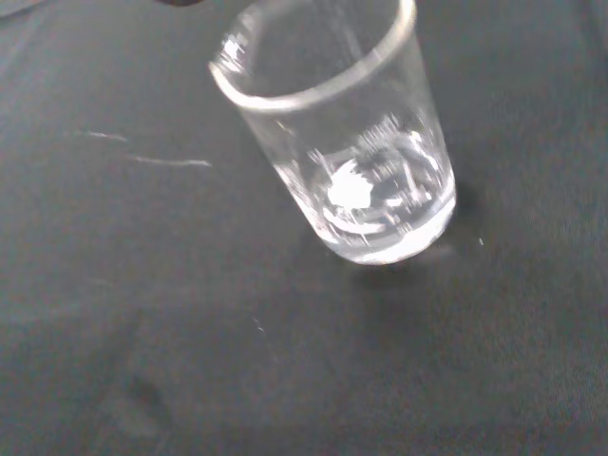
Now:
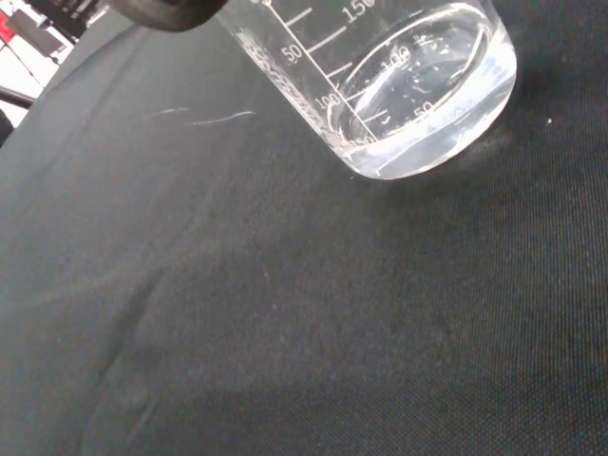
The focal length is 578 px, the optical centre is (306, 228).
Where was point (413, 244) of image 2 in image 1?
[390, 321]
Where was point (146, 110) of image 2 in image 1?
[64, 125]
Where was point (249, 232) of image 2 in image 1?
[233, 286]
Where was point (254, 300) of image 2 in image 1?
[253, 351]
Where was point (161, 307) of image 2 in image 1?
[149, 347]
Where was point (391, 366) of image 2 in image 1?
[387, 414]
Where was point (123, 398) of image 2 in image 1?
[128, 430]
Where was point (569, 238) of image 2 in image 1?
[502, 334]
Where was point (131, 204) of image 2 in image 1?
[76, 233]
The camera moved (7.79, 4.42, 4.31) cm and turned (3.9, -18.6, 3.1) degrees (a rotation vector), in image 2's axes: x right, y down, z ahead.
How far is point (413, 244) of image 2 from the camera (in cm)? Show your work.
In image 1: (390, 321)
Lens distortion: small
Without the rotation = (390, 321) rotated by (-3.9, 18.6, -3.1) degrees = (609, 364)
Parallax in x = 609 - 413 = 196 px
Pixels from centre = 609 - 306 = 303 px
Depth = (focal length × move right - pixels from centre × move ahead) / parallax = (578 × 7.79 - 303 × 4.31) / 196 = (4502.62 - 1305.93) / 196 = 3196.69 / 196 = 16.3 cm
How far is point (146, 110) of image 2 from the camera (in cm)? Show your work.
In image 1: (64, 125)
Lens distortion: small
Without the rotation = (64, 125) rotated by (-3.9, 18.6, -3.1) degrees = (262, 179)
Parallax in x = 262 - 146 = 116 px
Pixels from centre = 262 - 306 = -44 px
Depth = (focal length × move right - pixels from centre × move ahead) / parallax = (578 × 7.79 - (-44) × 4.31) / 116 = (4502.62 - (-189.64)) / 116 = 4692.26 / 116 = 40.5 cm
